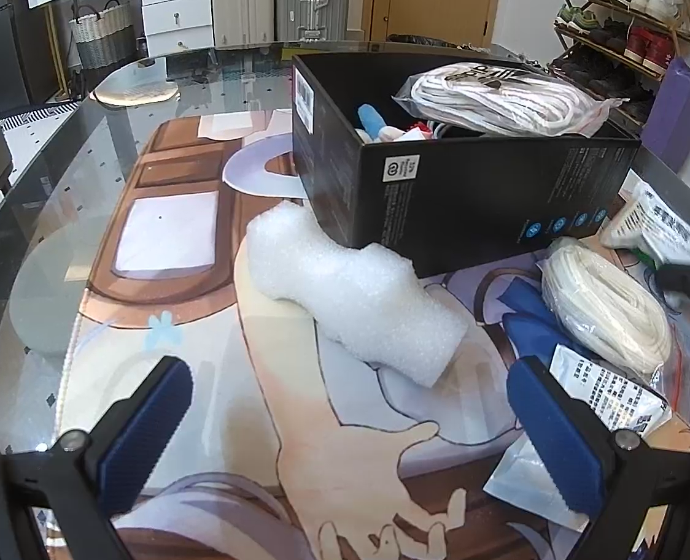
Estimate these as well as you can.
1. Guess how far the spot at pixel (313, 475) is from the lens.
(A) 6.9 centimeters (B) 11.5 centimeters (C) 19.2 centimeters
(B) 11.5 centimeters
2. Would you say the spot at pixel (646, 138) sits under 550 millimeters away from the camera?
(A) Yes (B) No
(B) No
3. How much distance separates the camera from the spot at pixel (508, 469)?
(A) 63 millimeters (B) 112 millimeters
(B) 112 millimeters
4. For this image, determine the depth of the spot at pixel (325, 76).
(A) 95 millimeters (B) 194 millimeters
(B) 194 millimeters
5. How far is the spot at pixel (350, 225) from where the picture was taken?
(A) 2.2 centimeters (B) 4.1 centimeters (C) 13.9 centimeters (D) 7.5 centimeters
(C) 13.9 centimeters
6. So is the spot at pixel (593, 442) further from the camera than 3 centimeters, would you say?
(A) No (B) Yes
(B) Yes
